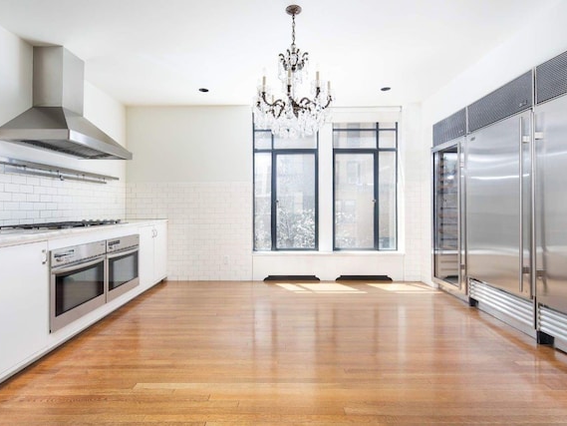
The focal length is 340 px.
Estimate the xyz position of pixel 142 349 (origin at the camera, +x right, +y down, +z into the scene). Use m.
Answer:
(-1.12, 1.09, 2.70)

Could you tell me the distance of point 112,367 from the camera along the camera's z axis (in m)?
2.39

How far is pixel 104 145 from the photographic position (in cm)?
351

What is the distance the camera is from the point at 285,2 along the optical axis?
2.75 meters

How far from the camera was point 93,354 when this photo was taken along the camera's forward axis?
2.61 meters

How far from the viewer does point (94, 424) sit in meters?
1.76

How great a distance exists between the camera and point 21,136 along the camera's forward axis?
2.88 meters

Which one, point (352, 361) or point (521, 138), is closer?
point (352, 361)

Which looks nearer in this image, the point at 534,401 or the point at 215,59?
the point at 534,401

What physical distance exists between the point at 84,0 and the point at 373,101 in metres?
3.93

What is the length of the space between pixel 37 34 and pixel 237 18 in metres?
1.91

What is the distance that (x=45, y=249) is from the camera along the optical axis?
2.50 m

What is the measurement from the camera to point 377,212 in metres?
5.66

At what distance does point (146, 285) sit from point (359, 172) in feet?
12.0

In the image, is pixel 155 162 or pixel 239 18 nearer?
pixel 239 18

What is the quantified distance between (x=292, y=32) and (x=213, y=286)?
11.3 feet

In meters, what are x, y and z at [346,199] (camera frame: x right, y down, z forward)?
(1.03, -0.23, 5.66)

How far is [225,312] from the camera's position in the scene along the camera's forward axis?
3.69m

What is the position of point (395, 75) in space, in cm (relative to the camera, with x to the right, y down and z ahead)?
(138, -170, 429)

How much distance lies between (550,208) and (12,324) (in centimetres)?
392

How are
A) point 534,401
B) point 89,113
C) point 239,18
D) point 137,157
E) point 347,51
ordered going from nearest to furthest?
1. point 534,401
2. point 239,18
3. point 347,51
4. point 89,113
5. point 137,157

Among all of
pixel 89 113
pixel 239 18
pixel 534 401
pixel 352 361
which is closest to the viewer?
pixel 534 401

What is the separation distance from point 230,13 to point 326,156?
2.99m
